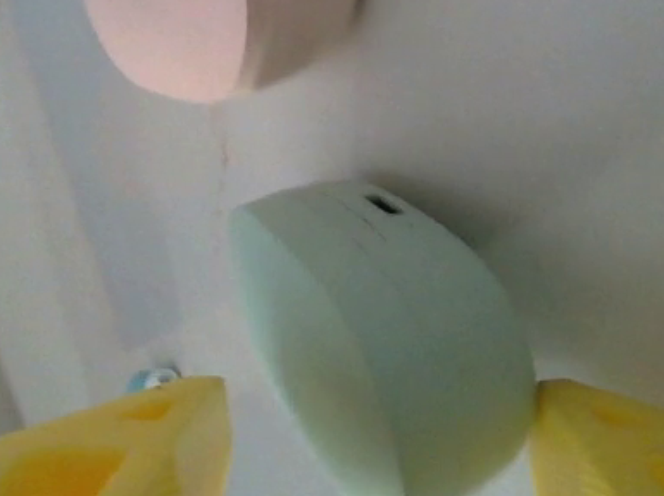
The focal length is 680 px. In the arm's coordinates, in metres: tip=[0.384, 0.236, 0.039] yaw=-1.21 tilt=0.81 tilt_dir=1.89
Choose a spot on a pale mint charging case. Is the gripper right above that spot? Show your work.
Pale mint charging case: pixel (387, 336)
Going straight down, the gripper lands at: (380, 410)
Error right in the picture ~ 0.006 m
Error up in the picture ~ 0.019 m
Picture right, in the arm's axes = (cos(yaw), sin(yaw)) = (cos(-1.21), sin(-1.21)) = (0.353, -0.936)
Picture up, in the arm's axes = (-sin(yaw), cos(yaw)) = (0.936, 0.353)
Move = error right * picture right + error up * picture up = 0.006 * (0.353, -0.936) + 0.019 * (0.936, 0.353) = (0.020, 0.001) m
Target = tip + move = (0.384, 0.236) + (0.020, 0.001) = (0.404, 0.237) m
Length of the move = sqrt(0.020**2 + 0.001**2) = 0.02002 m
Lined up (within 0.02 m)? 0.02002 >= 0.02, so no
